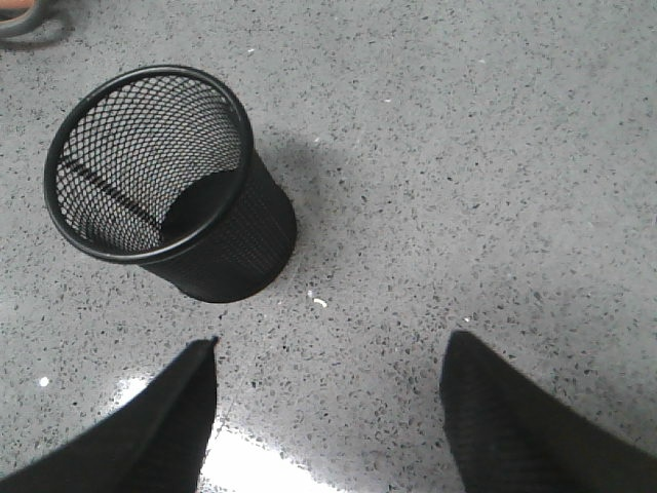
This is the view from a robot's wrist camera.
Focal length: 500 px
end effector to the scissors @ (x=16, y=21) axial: 11.4 inches
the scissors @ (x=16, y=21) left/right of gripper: left
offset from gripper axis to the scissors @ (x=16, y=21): 8.6 inches to the left, 3.4 inches up
